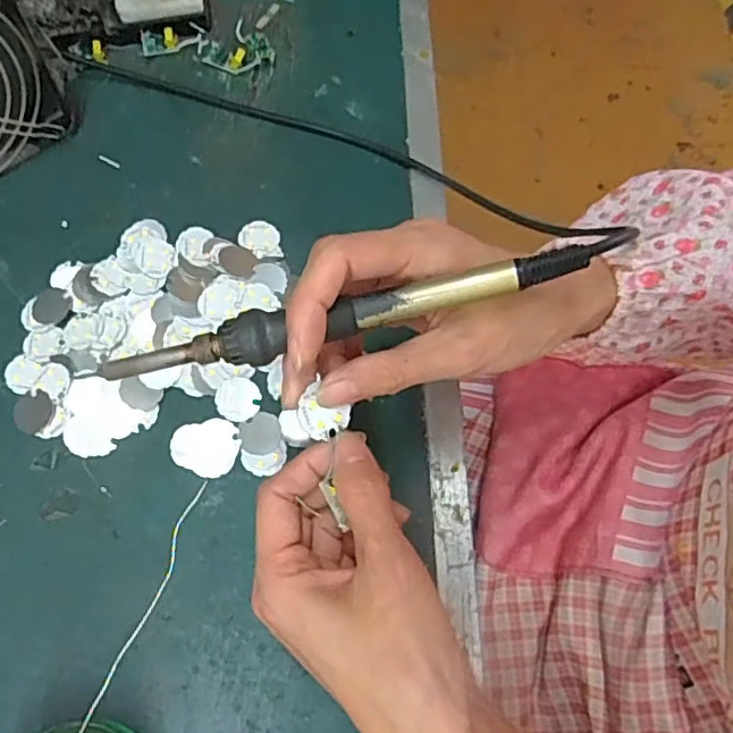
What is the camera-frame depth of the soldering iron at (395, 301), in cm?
26.3
